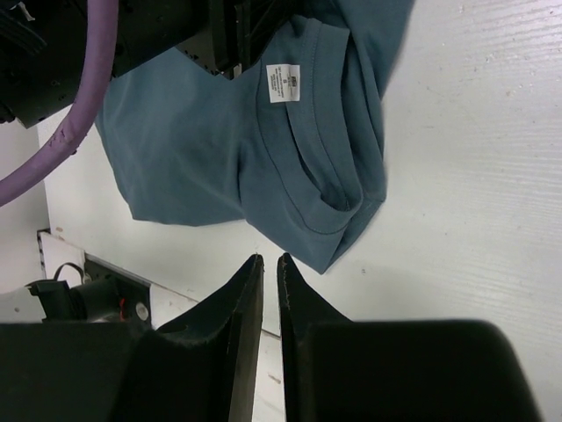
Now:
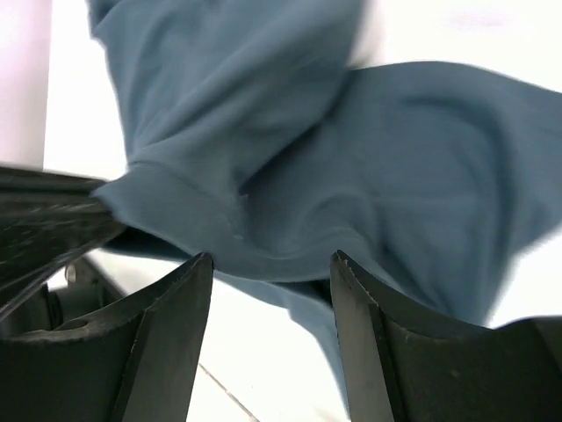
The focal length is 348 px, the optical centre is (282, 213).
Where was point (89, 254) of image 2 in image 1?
[99, 260]
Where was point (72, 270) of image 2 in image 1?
[87, 275]
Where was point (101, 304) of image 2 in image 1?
[116, 293]
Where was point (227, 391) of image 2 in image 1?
hidden
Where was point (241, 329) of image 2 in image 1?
[229, 255]
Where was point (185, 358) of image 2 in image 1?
on the gripper
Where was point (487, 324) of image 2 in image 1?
[386, 150]
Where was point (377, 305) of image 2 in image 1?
on the gripper
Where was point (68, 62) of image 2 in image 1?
hidden
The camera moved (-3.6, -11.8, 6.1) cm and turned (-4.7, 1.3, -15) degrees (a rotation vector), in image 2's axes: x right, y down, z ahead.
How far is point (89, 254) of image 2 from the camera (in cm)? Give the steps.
Match in image 1: (99, 260)
Lens distortion: small
Without the rotation = (99, 260) rotated by (4.7, -1.3, 15) degrees = (87, 182)
Disparity in y = 182 - 254 = -72 px
Pixels from centre = 182 - 213 = -31 px
Depth = (focal length × move down - pixels from centre × move ahead) / disparity = (348 × (-11.8) - (-31) × 6.1) / (-72) = (-4106.4 - (-189.1)) / (-72) = -3917.3 / (-72) = 54.4 cm
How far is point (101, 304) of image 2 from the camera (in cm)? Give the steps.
Match in image 1: (116, 293)
Lens distortion: small
Without the rotation = (116, 293) rotated by (4.7, -1.3, 15) degrees = (97, 218)
Disparity in y = 218 - 304 = -86 px
Pixels from centre = 218 - 213 = 5 px
Depth = (focal length × move down - pixels from centre × move ahead) / disparity = (348 × (-11.8) - 5 × 6.1) / (-86) = (-4106.4 - 30.5) / (-86) = -4136.9 / (-86) = 48.1 cm
